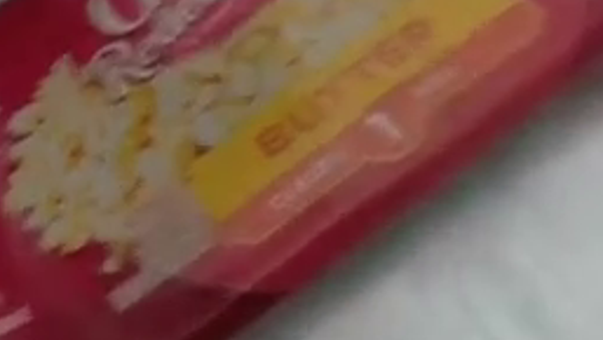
Give me the depth of point (x=55, y=50). Answer in a sentence. The estimated depth of point (x=55, y=50) from the camera is 15.8 cm.
Where along the depth axis is point (x=475, y=5), counting from the camera? Answer in a sentence. The camera sees point (x=475, y=5) at a depth of 13.4 cm.
Tell me how far into the scene point (x=357, y=270) sits, measured from the camera. Answer in a sentence. The picture puts point (x=357, y=270) at a depth of 12.7 cm.
depth from camera for point (x=545, y=240)
Answer in a sentence. Point (x=545, y=240) lies at roughly 12.1 cm from the camera.
Looking at this photo, what's the depth of point (x=266, y=83)? Answer in a sentence. The distance from the camera to point (x=266, y=83) is 13.8 cm.
Compute the depth of point (x=449, y=24) in camera coordinates. Answer in a sentence. Point (x=449, y=24) sits 13.4 cm from the camera.
Tell me the distance from the viewpoint to point (x=186, y=71). Answer in a sentence. Point (x=186, y=71) is at a depth of 14.5 cm.
